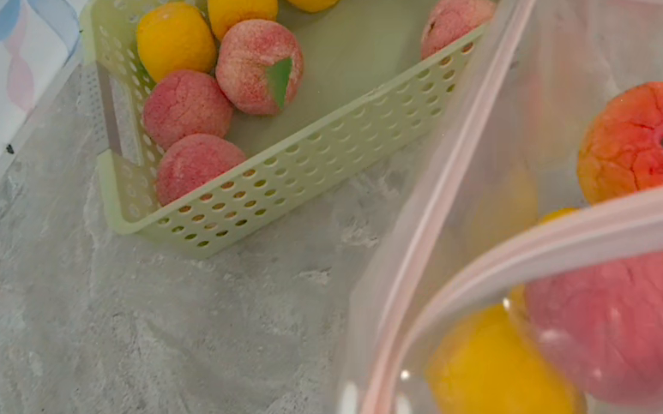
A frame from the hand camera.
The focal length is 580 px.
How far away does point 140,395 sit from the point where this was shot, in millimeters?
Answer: 406 millimeters.
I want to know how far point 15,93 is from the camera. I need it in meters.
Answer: 0.557 meters.
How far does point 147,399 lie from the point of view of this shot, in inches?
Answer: 15.9 inches.
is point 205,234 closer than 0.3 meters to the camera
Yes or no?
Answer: No.
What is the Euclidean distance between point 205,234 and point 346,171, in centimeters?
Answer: 10.2 centimeters.
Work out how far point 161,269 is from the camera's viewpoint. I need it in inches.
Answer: 17.2 inches.
